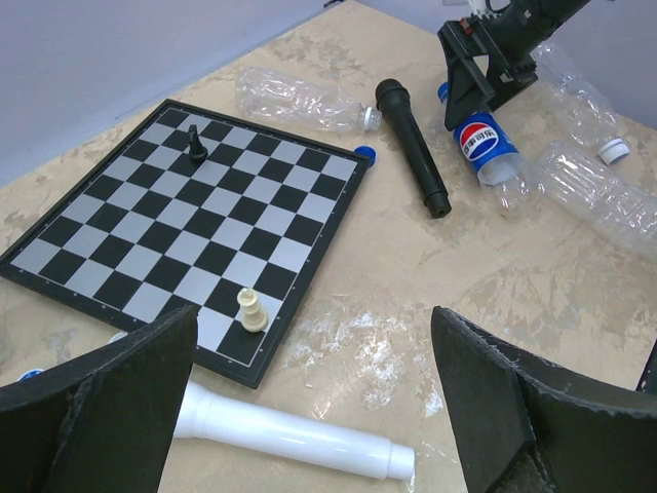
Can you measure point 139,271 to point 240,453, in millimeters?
208 mm
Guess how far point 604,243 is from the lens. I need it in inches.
18.6 in
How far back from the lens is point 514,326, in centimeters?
41.2 cm
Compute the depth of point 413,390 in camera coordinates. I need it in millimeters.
373 mm
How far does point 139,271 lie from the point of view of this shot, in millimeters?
413 mm
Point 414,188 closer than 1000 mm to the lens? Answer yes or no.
Yes
